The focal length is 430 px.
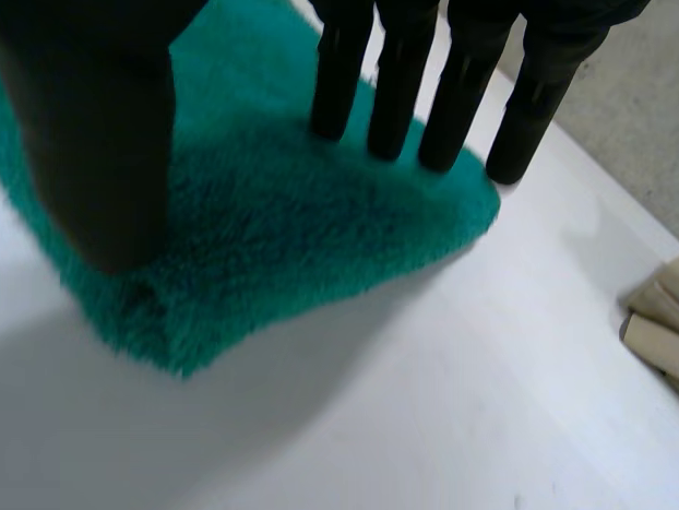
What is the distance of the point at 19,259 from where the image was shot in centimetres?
11.4

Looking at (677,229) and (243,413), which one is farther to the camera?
(677,229)

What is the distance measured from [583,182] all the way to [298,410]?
1.565ft

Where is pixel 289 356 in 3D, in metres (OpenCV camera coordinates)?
(-0.016, 0.033, 0.139)

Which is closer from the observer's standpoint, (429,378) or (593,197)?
(429,378)

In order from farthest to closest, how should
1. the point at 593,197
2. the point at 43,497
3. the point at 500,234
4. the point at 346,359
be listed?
the point at 593,197 → the point at 500,234 → the point at 346,359 → the point at 43,497

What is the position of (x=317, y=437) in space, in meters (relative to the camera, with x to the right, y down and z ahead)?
(-0.007, 0.054, 0.128)

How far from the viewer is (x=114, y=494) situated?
0.311 feet

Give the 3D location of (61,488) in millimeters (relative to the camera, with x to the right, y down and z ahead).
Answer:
(-59, 50, 91)

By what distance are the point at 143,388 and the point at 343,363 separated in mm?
64

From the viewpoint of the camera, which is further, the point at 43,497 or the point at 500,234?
the point at 500,234

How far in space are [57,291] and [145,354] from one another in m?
0.029

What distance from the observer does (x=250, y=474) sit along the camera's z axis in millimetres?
112

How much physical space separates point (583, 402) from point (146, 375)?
0.657 feet

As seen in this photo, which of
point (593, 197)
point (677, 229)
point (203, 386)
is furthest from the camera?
point (677, 229)

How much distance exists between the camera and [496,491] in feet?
0.492

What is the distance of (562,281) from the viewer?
284mm

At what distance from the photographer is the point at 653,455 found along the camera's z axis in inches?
8.43

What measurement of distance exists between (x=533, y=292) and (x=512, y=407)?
9.3cm

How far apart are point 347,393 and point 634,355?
0.226 metres

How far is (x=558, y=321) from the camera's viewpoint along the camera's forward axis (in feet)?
0.811

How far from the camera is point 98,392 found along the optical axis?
0.105m

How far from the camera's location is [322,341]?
0.490 ft
